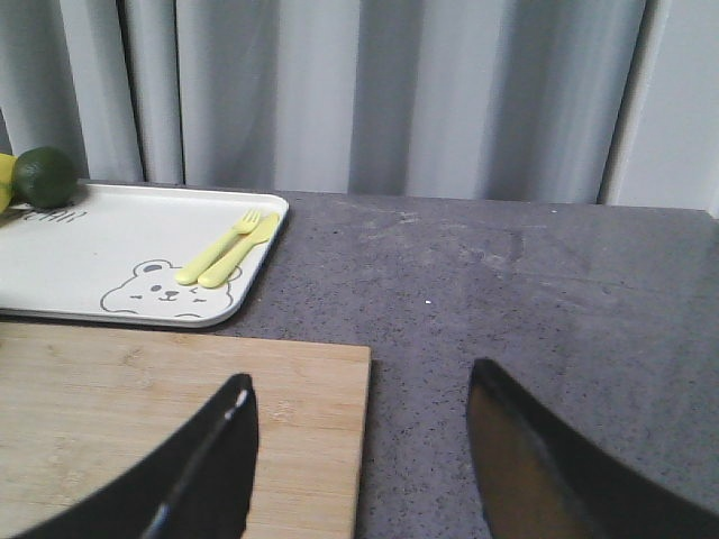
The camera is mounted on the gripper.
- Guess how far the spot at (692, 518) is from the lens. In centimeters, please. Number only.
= 6.1
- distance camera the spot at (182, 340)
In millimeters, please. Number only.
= 420
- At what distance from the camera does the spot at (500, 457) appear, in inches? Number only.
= 3.6
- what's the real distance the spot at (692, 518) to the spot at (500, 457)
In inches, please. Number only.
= 1.4
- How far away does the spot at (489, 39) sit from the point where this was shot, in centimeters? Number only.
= 64.5
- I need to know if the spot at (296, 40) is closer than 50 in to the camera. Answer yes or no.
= Yes
